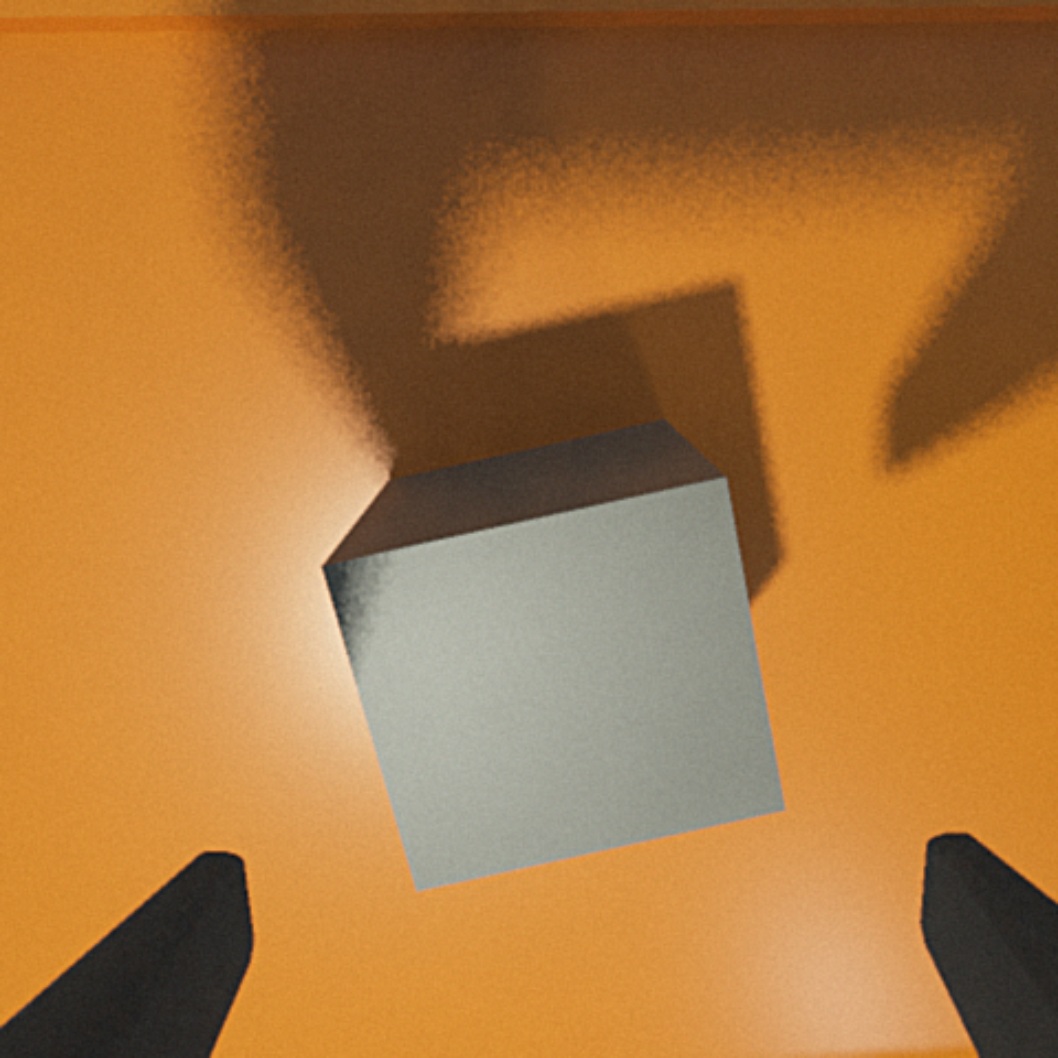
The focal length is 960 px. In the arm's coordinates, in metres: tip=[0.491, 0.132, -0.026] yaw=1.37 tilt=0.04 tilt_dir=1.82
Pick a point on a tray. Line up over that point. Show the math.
Tray: at (519, 263)
Going straight down, the gripper lands at: (574, 757)
Gap right in the picture ≈ -0.006 m
Gap up in the picture ≈ 0.071 m
Picture right, in the arm's axes = (cos(yaw), sin(yaw)) = (cos(1.37), sin(1.37)) = (0.199, 0.980)
Picture up, in the arm's axes = (-sin(yaw), cos(yaw)) = (-0.980, 0.199)
Move = gap right × picture right + gap up × picture up = -0.006 × (0.199, 0.980) + 0.071 × (-0.980, 0.199) = (-0.071, 0.008) m
Goal = tip + move = (0.491, 0.132) + (-0.071, 0.008) = (0.420, 0.140) m
Distance to move = √((-0.071)² + 0.008²) = 0.071 m
Lined up before moving (within 0.02 m)? 0.071 ≥ 0.02, so no
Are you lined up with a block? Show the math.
Block: at (556, 653)
Going straight down, the gripper lands at: (574, 757)
Gap right in the picture ≈ -0.002 m
Gap up in the picture ≈ 0.016 m
Picture right, in the arm's axes = (cos(yaw), sin(yaw)) = (cos(1.37), sin(1.37)) = (0.199, 0.980)
Picture up, in the arm's axes = (-sin(yaw), cos(yaw)) = (-0.980, 0.199)
Move = gap right × picture right + gap up × picture up = -0.002 × (0.199, 0.980) + 0.016 × (-0.980, 0.199) = (-0.016, 0.001) m
Goal = tip + move = (0.491, 0.132) + (-0.016, 0.001) = (0.475, 0.133) m
Distance to move = √((-0.016)² + 0.001²) = 0.016 m
Lined up (within 0.02 m)? 0.016 < 0.02, so yes
